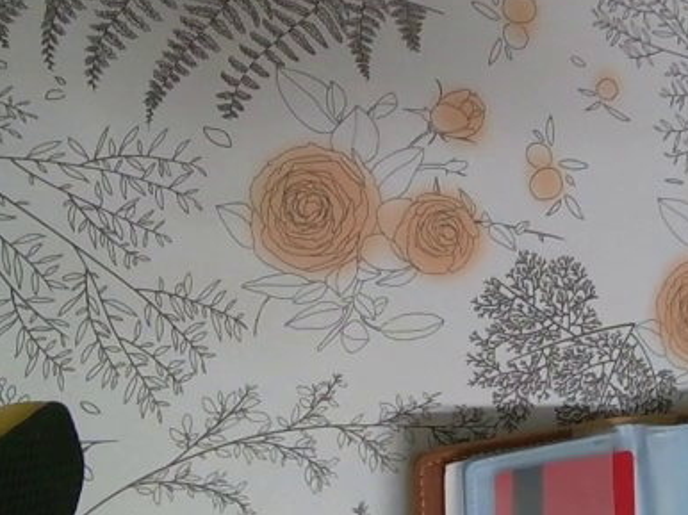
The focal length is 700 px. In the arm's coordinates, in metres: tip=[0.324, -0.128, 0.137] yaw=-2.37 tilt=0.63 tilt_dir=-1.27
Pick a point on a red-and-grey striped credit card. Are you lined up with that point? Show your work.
Red-and-grey striped credit card: pixel (564, 514)
Going straight down, the gripper lands at: (285, 333)
Gap right in the image ~ 0.086 m
Gap up in the image ~ -0.058 m
Image right, in the arm's axes = (cos(yaw), sin(yaw)) = (cos(-2.37), sin(-2.37)) = (-0.717, -0.697)
Image up, in the arm's axes = (-sin(yaw), cos(yaw)) = (0.697, -0.717)
Move = gap right * image right + gap up * image up = 0.086 * (-0.717, -0.697) + (-0.058) * (0.697, -0.717) = (-0.102, -0.018) m
Goal = tip + move = (0.324, -0.128) + (-0.102, -0.018) = (0.222, -0.146) m
Length of the move = sqrt((-0.102)**2 + (-0.018)**2) = 0.104 m
Lined up (within 0.02 m)? 0.104 >= 0.02, so no
